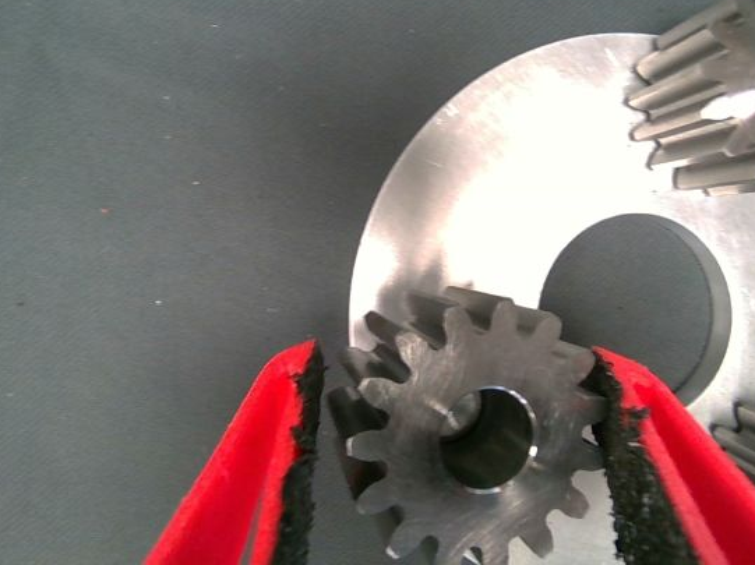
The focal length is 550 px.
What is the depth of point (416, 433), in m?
0.079
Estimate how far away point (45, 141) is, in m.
0.118
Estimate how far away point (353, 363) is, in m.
0.088
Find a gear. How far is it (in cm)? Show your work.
Position in the image: (471, 410)
Edge pixels: (334, 416), (583, 437)
Size in pixels = √((583 − 334)² + (437 − 416)²) = 250 px
True size ≈ 3.9 cm
Distance = focal length × true size / size in pixels = 550 × 3.9 / 250 = 8.6 cm
